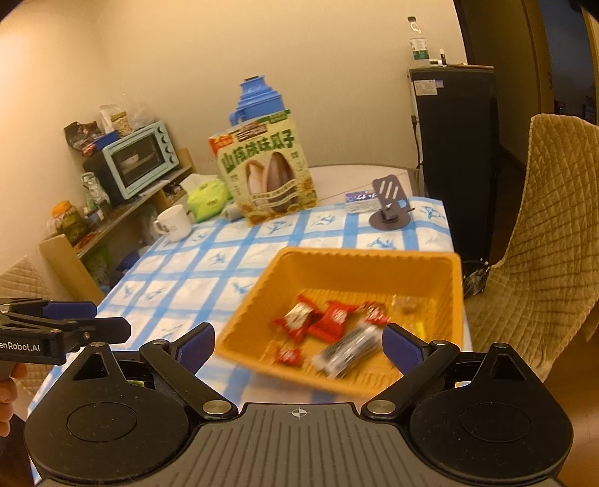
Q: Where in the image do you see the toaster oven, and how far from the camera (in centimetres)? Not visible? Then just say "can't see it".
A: x=137, y=159, 124.4 centimeters
